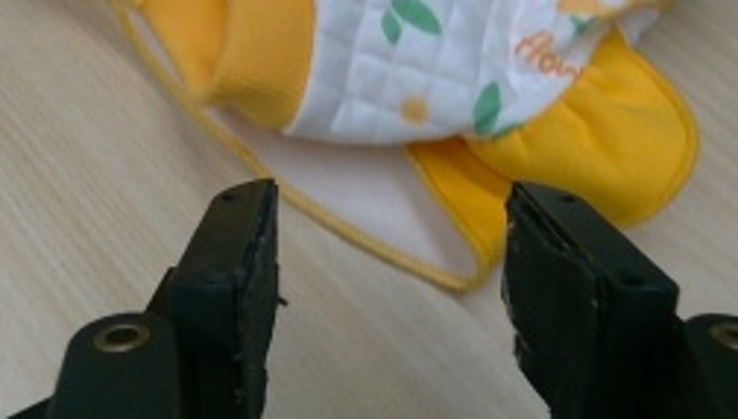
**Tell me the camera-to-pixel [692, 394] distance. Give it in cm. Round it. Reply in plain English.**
Pixel [692, 394] sits about 6 centimeters away.

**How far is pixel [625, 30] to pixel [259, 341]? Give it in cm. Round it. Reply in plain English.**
Roughly 15 centimeters in a straight line.

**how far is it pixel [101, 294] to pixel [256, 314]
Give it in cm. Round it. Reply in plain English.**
My estimate is 10 centimeters.

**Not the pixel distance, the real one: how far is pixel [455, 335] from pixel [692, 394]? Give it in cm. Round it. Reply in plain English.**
About 10 centimeters.

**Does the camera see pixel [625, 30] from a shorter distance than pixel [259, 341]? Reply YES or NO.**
NO

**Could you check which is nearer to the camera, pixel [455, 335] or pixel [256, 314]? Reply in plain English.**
Pixel [256, 314] is closest.

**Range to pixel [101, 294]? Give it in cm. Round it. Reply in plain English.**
16 centimeters or so.

